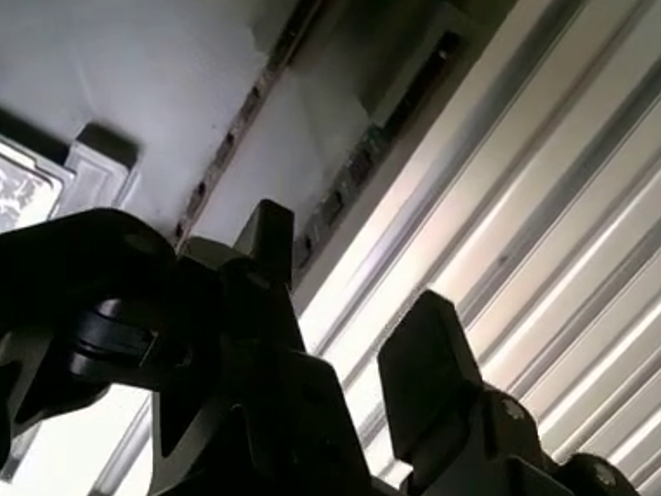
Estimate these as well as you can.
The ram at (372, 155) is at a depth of 0.20 m.
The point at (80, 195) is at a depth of 0.20 m.
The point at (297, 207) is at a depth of 0.22 m.
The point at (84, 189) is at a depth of 0.20 m.
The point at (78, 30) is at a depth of 0.19 m.
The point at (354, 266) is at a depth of 0.24 m.
